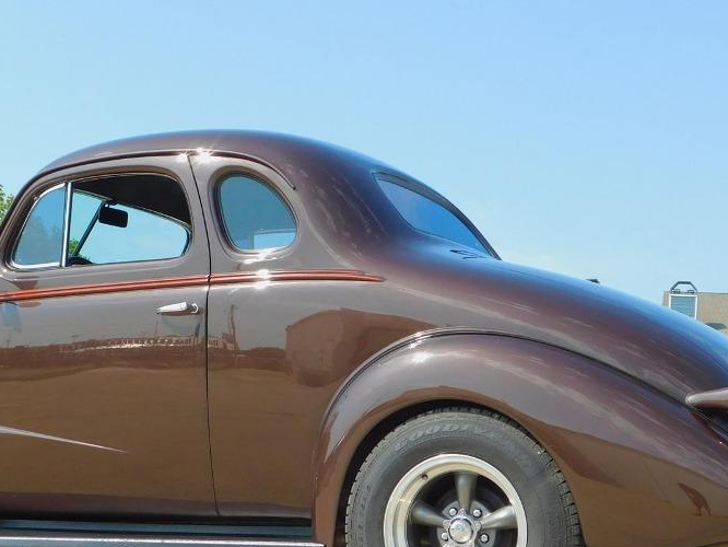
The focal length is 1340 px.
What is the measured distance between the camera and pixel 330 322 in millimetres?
4804

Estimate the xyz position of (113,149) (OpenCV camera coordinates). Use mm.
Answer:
(-1083, -537, 5740)

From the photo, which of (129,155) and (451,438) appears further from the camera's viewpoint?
(129,155)

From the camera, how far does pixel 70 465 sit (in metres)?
5.27

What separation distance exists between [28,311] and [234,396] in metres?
1.14

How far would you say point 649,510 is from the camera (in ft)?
13.9

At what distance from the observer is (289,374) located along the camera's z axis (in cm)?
483

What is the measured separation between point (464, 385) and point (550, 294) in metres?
0.48

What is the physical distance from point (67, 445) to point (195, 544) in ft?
2.75

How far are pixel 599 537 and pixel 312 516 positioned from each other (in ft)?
3.62

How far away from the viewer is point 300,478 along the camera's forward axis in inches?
190

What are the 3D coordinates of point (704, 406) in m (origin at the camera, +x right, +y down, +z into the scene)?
(1.08, 0.43, 4.36)

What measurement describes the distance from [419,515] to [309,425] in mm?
555

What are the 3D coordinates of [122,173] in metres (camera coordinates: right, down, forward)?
(-1.03, -0.43, 5.67)

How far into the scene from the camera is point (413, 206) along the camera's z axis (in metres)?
5.67

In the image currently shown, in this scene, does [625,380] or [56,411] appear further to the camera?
[56,411]

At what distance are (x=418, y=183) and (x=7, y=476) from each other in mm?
2193

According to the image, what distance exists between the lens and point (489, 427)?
14.4ft

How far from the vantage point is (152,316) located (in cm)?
513

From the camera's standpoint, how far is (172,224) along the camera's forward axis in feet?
17.9

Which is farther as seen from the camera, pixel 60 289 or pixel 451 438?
pixel 60 289
